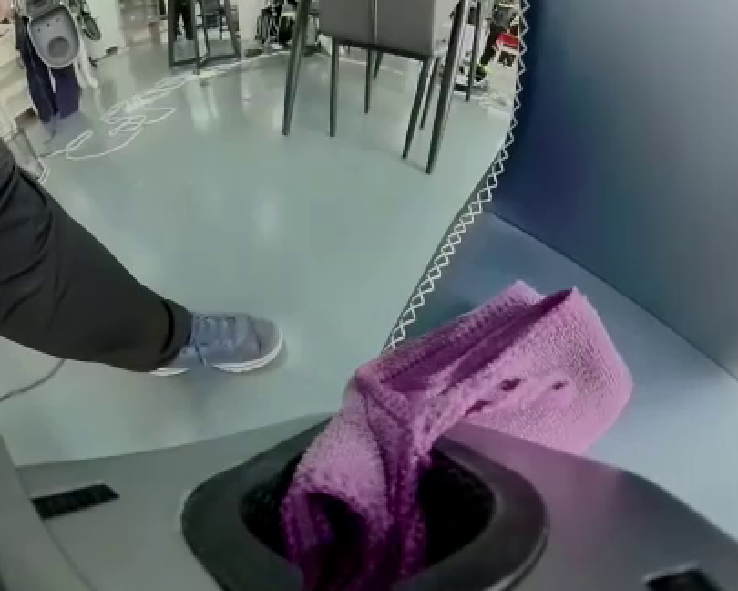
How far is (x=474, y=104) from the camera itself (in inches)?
61.10

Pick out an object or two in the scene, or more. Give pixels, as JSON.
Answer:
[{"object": "cloth", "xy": [469, 389]}, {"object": "seat", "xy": [678, 380]}]

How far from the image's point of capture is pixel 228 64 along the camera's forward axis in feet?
5.643

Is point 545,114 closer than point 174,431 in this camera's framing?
Yes

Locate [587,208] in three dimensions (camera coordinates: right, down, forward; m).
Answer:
(0.143, -0.054, 0.144)

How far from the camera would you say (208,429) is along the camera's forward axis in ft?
1.519

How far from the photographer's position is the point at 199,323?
47.4cm

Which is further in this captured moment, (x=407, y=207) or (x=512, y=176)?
(x=407, y=207)

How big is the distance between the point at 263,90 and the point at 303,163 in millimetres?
978

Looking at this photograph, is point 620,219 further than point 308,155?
No

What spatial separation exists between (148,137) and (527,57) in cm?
162.9

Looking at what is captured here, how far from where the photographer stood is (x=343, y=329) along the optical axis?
0.613 metres

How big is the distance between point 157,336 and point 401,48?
38.95 inches

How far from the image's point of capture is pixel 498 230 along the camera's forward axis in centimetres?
18.5

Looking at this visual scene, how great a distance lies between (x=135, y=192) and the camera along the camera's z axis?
0.793 metres

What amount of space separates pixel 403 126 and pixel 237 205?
2.958ft

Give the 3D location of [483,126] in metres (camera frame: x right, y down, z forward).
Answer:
(0.671, -0.971, 1.345)

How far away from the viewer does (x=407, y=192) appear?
0.905 metres
